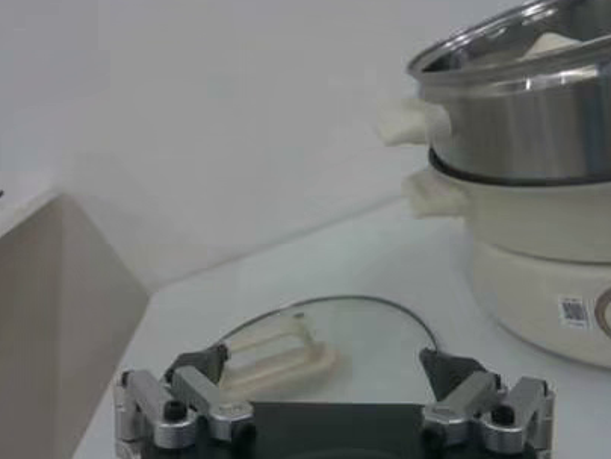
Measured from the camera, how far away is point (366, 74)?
0.657 metres

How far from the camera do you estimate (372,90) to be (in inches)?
26.14

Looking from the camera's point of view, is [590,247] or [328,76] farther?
[328,76]

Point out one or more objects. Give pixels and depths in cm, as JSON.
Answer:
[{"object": "cover", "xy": [291, 352], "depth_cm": 42.4}]

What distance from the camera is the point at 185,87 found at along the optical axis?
0.666 meters

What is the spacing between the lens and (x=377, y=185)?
0.715 metres

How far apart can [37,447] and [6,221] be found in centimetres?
51.1

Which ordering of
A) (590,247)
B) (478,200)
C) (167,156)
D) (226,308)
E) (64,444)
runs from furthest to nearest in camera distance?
(64,444) > (167,156) > (226,308) > (478,200) > (590,247)

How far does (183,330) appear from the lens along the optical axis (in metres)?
0.617

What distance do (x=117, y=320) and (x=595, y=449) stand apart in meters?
0.701

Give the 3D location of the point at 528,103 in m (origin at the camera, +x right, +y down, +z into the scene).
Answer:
(0.125, -0.070, 0.277)

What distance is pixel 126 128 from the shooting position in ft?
2.259

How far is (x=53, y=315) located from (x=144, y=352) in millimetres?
282

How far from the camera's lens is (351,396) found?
1.342 ft

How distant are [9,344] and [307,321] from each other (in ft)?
1.893

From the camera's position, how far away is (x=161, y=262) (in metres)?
0.766

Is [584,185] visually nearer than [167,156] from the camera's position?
Yes

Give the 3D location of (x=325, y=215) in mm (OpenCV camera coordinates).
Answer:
(30, -20, 733)
